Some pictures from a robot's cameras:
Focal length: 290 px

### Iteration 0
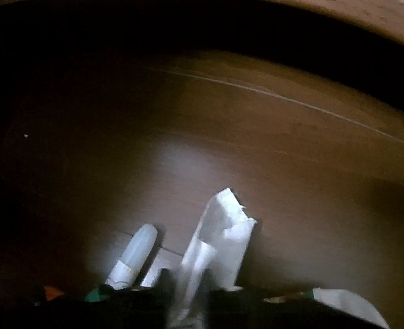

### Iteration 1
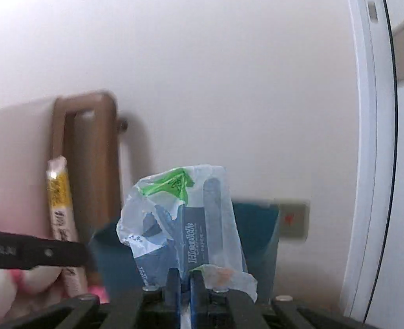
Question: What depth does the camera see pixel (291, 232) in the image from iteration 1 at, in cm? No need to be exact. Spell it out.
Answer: sixty-one centimetres

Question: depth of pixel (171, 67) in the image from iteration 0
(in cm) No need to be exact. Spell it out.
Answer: twenty-seven centimetres

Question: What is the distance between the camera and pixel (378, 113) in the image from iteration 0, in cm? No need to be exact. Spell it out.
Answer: twenty-three centimetres

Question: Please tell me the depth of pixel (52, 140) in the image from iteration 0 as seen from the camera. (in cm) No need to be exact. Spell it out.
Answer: twenty-seven centimetres

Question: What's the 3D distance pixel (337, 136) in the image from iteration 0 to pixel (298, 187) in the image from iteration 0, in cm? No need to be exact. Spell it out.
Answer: six centimetres

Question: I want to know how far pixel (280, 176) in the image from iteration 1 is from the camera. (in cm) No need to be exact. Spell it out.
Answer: sixty centimetres

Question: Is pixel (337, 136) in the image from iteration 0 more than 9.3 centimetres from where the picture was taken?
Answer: yes

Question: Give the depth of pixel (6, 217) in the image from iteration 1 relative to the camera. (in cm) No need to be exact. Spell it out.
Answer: sixty-two centimetres

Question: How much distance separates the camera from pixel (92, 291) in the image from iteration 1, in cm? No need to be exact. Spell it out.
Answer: fifty-nine centimetres

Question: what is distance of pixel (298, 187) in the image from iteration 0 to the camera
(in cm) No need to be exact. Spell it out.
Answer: twenty-two centimetres

